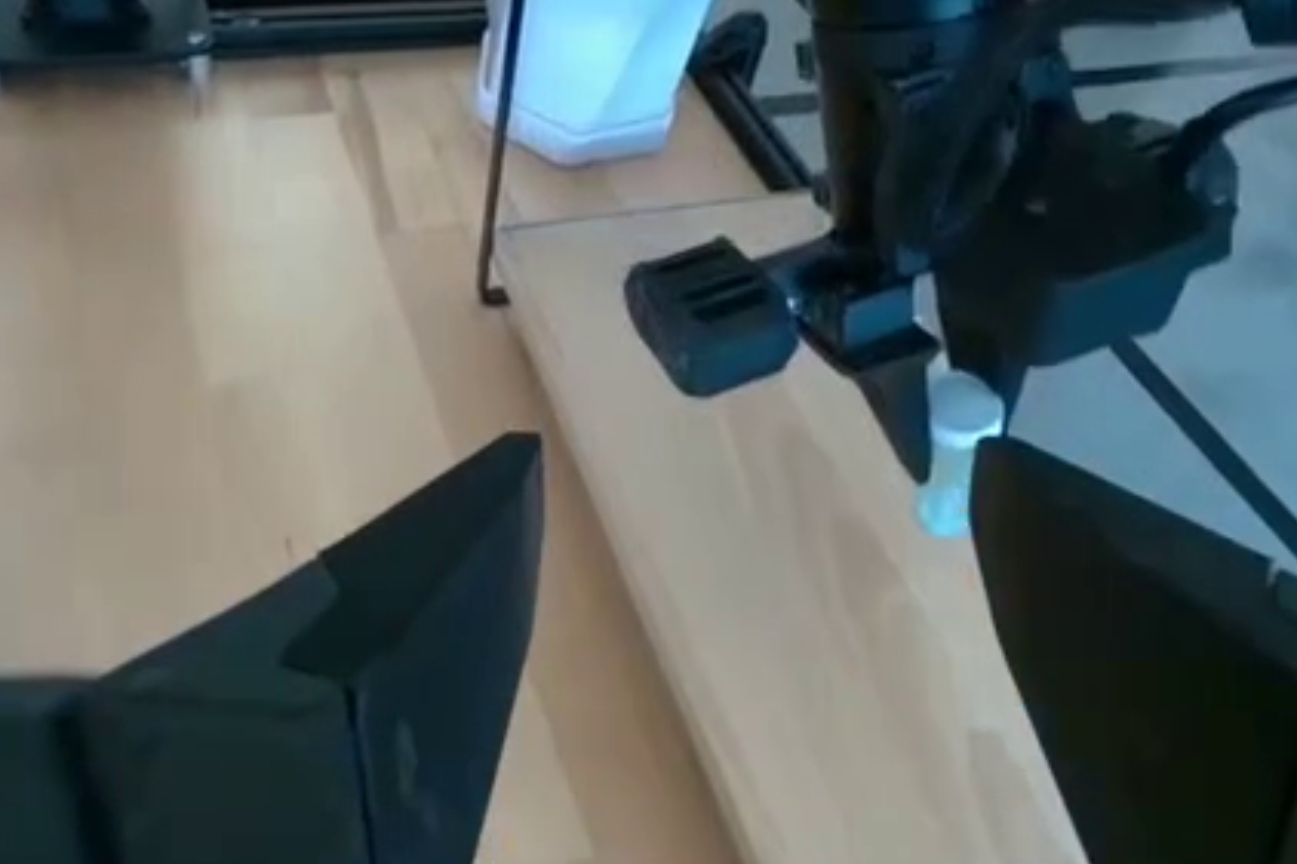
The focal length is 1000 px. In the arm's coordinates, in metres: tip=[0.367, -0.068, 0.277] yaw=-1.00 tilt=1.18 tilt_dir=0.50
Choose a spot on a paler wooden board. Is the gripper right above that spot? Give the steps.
Paler wooden board: pixel (819, 619)
Spot straight below the gripper: below the picture
Error right in the picture ≈ 0.094 m
Error up in the picture ≈ 0.128 m
Picture right, in the arm's axes = (cos(yaw), sin(yaw)) = (cos(-1.00), sin(-1.00)) = (0.540, -0.841)
Picture up, in the arm's axes = (-sin(yaw), cos(yaw)) = (0.841, 0.540)
Move = error right × picture right + error up × picture up = 0.094 × (0.540, -0.841) + 0.128 × (0.841, 0.540) = (0.158, -0.010) m
Goal = tip + move = (0.367, -0.068) + (0.158, -0.010) = (0.525, -0.078) m
Distance to move = √(0.158² + (-0.010)²) = 0.158 m
Lined up (within 0.02 m)? 0.158 ≥ 0.02, so no
